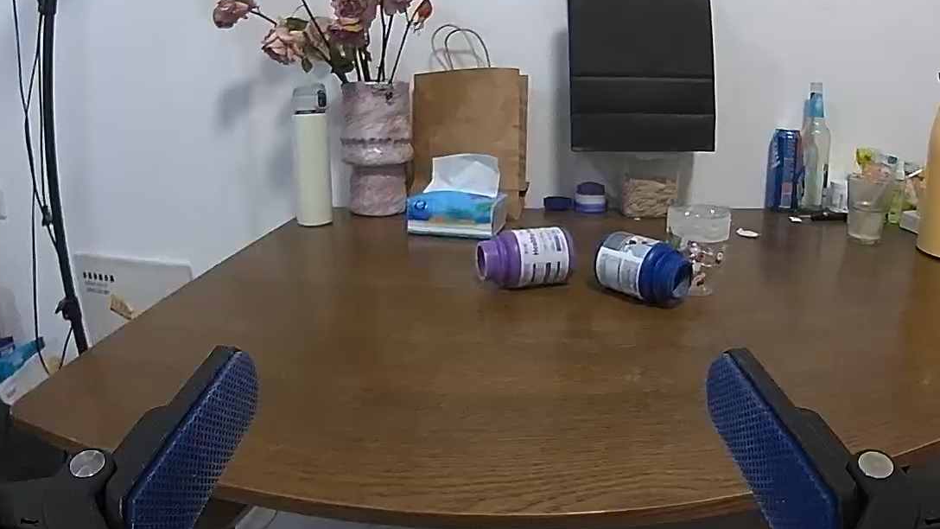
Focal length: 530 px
**Excluding the object nearer the left edge of the view, which one remains, the blue bottle at pixel x=643, y=269 or the white thermos?**
the blue bottle

**If you average the pixel positions of the purple bottle at pixel x=526, y=256 and the white thermos, is the result to the left or right of the white thermos?**
right

**To hide the blue bottle at pixel x=643, y=269, which half of the photo should you cover, the right or left?**
right

